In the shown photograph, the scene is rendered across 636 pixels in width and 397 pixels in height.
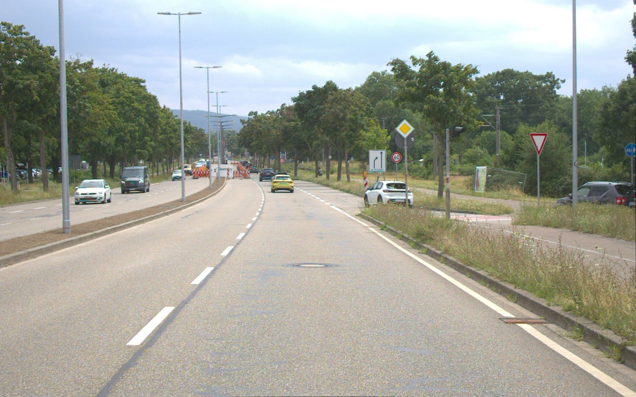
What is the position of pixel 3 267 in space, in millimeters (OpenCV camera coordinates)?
(-4984, 1155, 18078)

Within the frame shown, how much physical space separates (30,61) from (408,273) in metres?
65.9

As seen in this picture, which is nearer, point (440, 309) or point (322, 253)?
point (440, 309)

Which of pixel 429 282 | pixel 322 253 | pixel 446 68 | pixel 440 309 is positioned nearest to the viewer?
pixel 440 309

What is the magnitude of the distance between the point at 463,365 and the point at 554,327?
2729 millimetres

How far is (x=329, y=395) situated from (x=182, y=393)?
3.41 feet

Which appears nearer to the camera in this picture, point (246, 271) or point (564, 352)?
point (564, 352)

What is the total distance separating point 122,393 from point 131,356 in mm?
1700

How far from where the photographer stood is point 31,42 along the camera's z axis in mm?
77715

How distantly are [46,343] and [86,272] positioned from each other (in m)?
7.73

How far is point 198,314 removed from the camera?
41.2ft

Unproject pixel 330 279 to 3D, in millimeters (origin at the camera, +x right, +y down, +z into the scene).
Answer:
(215, 1278, 17083)

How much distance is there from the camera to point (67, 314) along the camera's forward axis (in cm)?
1247

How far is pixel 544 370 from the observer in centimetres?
907

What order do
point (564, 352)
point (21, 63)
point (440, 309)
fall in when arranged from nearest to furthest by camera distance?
point (564, 352), point (440, 309), point (21, 63)

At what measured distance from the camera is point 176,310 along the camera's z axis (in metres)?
12.9

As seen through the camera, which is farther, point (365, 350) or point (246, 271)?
point (246, 271)

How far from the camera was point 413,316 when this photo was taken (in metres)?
12.5

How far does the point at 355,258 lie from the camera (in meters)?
21.3

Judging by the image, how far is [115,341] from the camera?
10524 mm

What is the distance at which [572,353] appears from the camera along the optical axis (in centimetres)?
1001

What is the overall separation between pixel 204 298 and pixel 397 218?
20374 mm

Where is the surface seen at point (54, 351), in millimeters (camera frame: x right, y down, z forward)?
(-2276, 1362, 9874)
